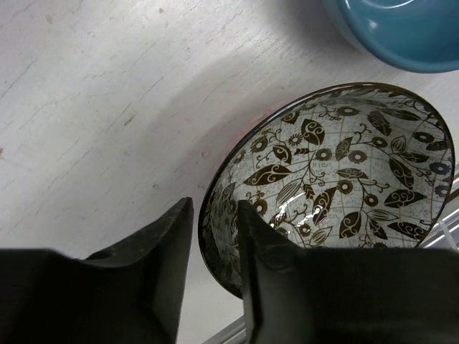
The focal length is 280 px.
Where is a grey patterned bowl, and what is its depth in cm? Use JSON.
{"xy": [348, 168], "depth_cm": 15.6}
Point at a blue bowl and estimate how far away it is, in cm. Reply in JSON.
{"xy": [412, 35], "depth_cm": 13.2}
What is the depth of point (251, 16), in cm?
13.1
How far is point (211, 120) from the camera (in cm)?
15.1
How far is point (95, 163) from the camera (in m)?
0.15
